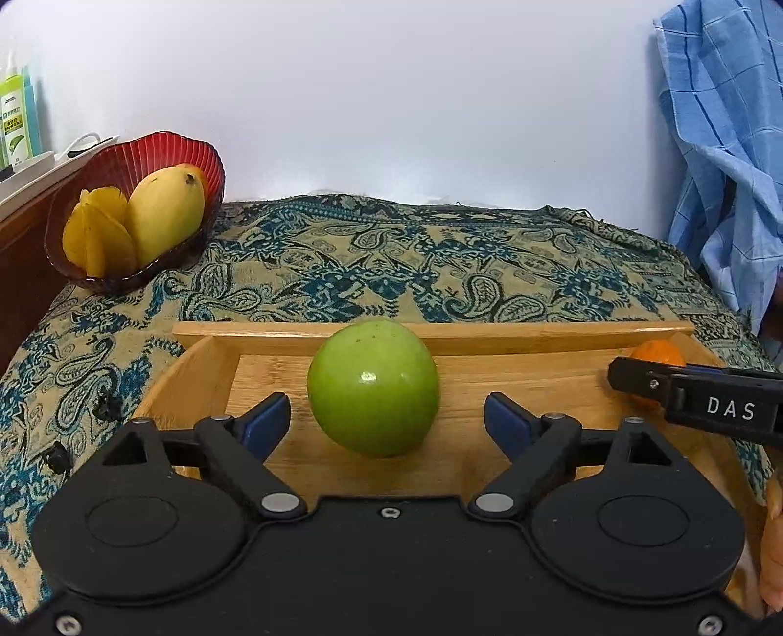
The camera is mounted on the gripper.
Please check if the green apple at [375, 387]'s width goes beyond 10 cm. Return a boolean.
False
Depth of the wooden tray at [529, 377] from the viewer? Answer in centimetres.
Roughly 20.5 cm from the viewpoint.
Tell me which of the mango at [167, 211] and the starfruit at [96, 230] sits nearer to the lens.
The starfruit sits closer.
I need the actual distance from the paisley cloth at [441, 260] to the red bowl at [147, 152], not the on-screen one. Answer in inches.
Straight line: 14.9 in.
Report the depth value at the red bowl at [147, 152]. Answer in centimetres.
About 35.0 cm from the camera.
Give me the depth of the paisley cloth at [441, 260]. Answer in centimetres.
I'd estimate 33.1 cm.
